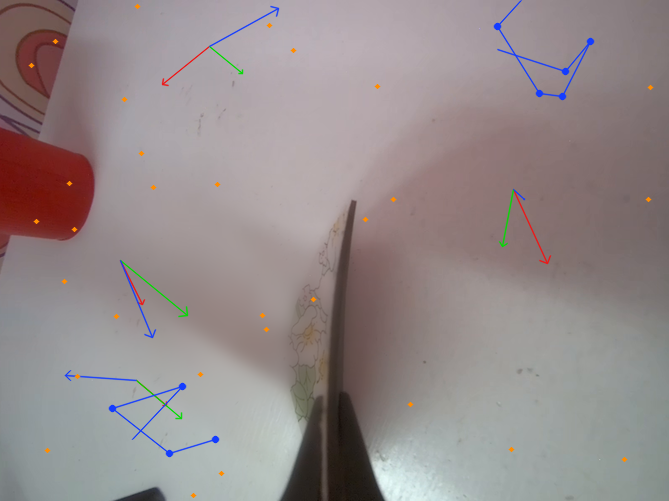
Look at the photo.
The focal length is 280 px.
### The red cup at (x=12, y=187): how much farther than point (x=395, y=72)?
~7.7 cm

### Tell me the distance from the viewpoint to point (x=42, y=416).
~32.6 cm

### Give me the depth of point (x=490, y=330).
~17.1 cm

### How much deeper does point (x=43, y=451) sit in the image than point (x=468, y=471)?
~15.1 cm

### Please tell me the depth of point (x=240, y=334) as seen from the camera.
~23.8 cm

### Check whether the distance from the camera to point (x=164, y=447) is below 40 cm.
yes

